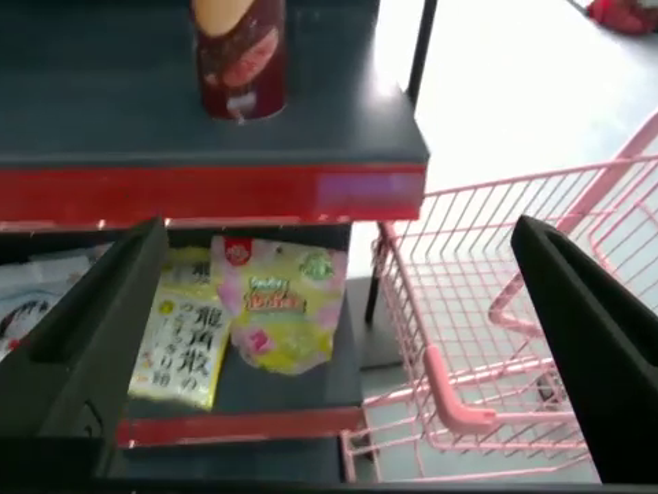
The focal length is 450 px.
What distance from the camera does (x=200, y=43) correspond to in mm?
280

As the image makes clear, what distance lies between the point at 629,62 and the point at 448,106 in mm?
1331

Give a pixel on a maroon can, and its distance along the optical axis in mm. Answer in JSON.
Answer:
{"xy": [239, 55], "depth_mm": 280}

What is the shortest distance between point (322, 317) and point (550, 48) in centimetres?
295.4

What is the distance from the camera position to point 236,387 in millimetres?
623

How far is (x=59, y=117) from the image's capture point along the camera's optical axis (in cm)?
31.9

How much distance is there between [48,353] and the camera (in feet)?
0.25

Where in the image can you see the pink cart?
(524,316)

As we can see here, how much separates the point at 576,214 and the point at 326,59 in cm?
50.8

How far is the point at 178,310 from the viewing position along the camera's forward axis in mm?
667

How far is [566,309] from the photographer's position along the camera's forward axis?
0.331ft

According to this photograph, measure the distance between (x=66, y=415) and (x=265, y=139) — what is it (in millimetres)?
258

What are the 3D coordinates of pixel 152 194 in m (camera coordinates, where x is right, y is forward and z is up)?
(-0.116, 0.288, 0.034)

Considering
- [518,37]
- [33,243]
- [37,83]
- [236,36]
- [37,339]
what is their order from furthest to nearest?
[518,37] → [33,243] → [37,83] → [236,36] → [37,339]

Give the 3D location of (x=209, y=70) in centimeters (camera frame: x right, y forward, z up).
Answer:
(-7.9, 29.1, 11.6)

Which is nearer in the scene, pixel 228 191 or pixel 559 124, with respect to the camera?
pixel 228 191

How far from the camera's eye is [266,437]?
0.62 m

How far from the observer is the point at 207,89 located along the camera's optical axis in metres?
0.30

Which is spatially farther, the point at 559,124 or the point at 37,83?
the point at 559,124
